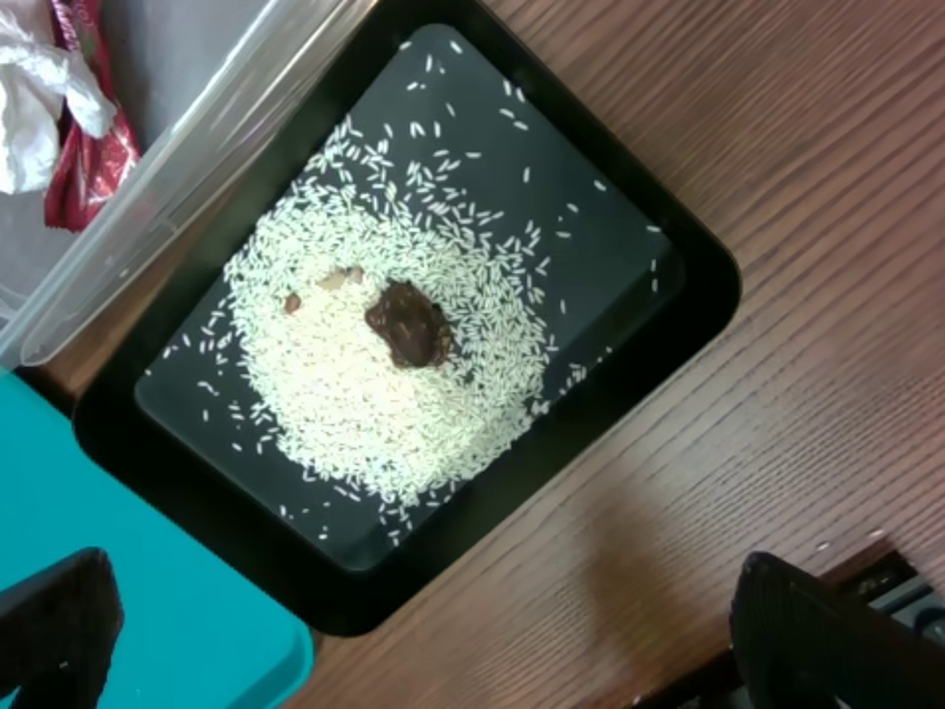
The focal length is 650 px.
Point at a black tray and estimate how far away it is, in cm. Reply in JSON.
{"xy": [341, 579], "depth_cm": 36.5}
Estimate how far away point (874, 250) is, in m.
0.288
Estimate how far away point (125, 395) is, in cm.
34.0
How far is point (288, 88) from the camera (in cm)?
28.3
